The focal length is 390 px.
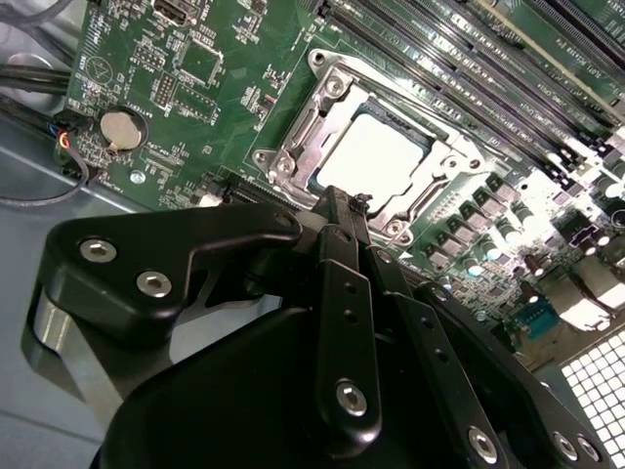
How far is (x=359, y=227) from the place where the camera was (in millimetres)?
141

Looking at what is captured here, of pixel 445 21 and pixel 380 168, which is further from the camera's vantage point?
pixel 380 168

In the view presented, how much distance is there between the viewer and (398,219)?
211mm

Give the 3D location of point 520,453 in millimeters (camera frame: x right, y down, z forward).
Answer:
(44, 46, 80)

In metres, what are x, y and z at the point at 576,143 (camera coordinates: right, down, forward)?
(0.126, -0.043, 0.182)

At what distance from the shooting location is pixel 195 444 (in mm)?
54

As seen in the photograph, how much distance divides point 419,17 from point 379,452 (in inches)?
6.33

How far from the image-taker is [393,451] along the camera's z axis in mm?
65

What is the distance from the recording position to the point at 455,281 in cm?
23.9

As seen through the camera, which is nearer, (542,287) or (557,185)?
(557,185)

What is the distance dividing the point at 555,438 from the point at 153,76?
19.7cm

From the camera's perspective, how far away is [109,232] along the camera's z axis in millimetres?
76

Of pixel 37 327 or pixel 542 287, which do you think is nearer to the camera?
pixel 37 327

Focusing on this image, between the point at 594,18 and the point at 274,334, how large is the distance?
185 millimetres

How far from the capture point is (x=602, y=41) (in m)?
0.155

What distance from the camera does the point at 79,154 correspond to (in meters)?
0.188

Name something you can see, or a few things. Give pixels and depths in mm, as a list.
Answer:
- cpu cover (293,147): 190 mm

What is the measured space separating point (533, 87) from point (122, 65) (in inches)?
7.40
